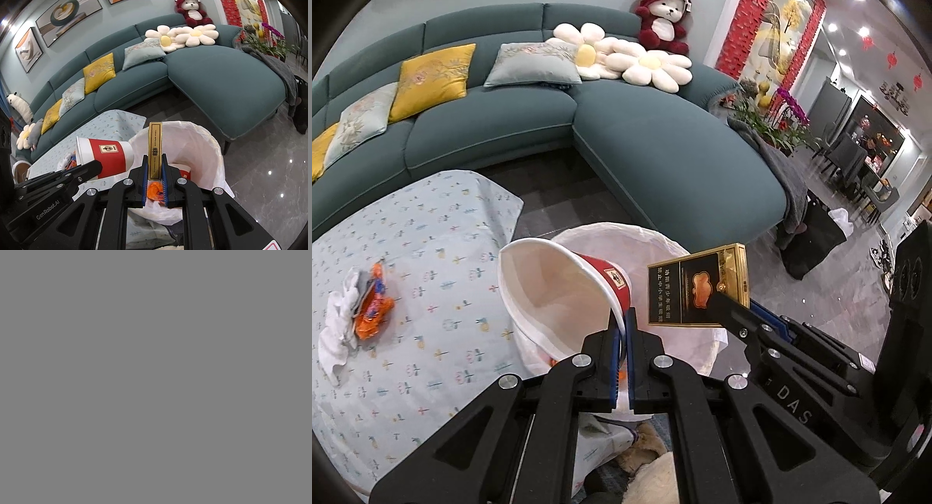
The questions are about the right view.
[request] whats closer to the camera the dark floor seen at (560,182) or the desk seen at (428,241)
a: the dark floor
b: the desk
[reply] b
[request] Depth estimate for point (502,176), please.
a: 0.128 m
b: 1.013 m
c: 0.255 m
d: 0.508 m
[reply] b
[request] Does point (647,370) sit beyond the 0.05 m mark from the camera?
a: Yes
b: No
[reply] a
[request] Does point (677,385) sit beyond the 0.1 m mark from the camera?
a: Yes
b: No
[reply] b
